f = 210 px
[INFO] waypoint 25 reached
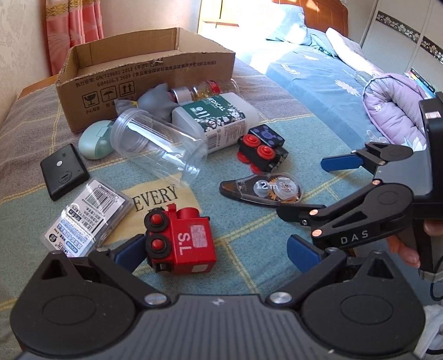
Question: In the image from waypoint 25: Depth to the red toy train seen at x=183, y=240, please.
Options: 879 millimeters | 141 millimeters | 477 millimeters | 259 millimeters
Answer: 141 millimeters

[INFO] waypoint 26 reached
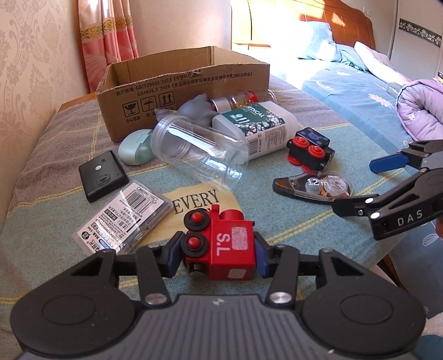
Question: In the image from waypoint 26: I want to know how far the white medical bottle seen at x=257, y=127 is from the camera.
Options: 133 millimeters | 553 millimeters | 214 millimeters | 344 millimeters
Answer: 214 millimeters

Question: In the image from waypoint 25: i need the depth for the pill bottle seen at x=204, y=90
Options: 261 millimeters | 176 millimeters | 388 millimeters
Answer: 261 millimeters

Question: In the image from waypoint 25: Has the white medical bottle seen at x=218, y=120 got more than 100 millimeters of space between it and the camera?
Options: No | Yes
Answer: Yes

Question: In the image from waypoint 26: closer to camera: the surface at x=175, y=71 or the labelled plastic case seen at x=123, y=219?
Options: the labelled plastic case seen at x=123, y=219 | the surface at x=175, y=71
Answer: the labelled plastic case seen at x=123, y=219

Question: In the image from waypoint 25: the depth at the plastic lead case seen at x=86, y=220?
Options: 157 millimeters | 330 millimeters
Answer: 157 millimeters

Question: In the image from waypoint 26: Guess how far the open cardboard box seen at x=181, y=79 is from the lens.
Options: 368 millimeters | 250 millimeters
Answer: 250 millimeters

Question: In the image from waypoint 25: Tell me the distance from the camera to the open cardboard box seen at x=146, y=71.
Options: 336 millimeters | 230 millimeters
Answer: 230 millimeters

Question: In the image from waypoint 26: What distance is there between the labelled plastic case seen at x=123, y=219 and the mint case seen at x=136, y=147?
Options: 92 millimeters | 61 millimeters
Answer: 92 millimeters

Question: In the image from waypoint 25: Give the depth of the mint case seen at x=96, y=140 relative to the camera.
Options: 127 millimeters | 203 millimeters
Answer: 203 millimeters

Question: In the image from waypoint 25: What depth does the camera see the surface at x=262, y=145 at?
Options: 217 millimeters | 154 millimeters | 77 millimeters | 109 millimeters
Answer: 217 millimeters

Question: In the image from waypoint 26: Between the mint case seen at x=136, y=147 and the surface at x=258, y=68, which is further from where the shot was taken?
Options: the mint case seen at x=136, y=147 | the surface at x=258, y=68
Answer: the surface at x=258, y=68

